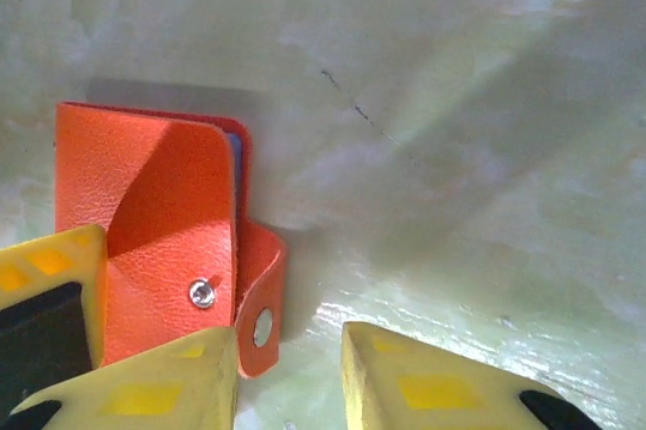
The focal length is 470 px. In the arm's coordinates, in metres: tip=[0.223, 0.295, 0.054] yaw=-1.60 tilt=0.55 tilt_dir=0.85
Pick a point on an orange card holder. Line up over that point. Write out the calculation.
Orange card holder: pixel (155, 176)
Where the gripper would land: (352, 280)
Offset right in the image ≈ -0.054 m
Offset up in the image ≈ 0.029 m
Image right, in the arm's axes = (cos(yaw), sin(yaw)) = (cos(-1.60), sin(-1.60)) = (-0.029, -1.000)
Image up, in the arm's axes = (-sin(yaw), cos(yaw)) = (1.000, -0.029)
Move = offset right · image right + offset up · image up = -0.054 · (-0.029, -1.000) + 0.029 · (1.000, -0.029) = (0.031, 0.053) m
Goal = tip + move = (0.223, 0.295) + (0.031, 0.053) = (0.254, 0.348) m
Length of the move = √(0.031² + 0.053²) = 0.061 m
Lined up already (within 0.02 m)? 0.061 ≥ 0.02, so no
